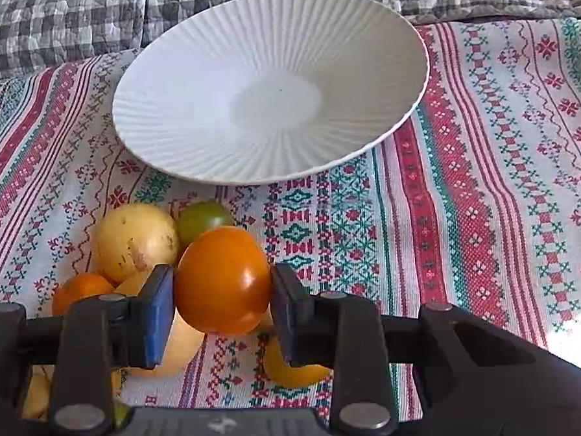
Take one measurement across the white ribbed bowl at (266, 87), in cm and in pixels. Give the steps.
Physical span ≈ 20.5 cm
Opposite edges: (113, 118), (426, 56)
Span in the image = √((426 - 113)² + (118 - 56)²) = 319 px
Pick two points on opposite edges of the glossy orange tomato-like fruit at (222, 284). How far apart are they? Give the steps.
Physical span ≈ 3.3 cm
Opposite edges: (222, 226), (222, 333)
Span in the image = 333 - 226 = 107 px
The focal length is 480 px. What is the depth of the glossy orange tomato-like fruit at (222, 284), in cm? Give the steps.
Distance from the camera = focal length · physical span / span in the image = 480 · 3.3 / 107 = 14.8 cm
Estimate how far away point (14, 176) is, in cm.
35.0
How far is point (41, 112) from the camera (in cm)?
41.1
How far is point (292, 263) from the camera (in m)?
0.24
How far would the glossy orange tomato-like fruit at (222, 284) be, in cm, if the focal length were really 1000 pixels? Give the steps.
Distance from the camera = focal length · physical span / span in the image = 1000 · 3.3 / 107 = 30.8 cm
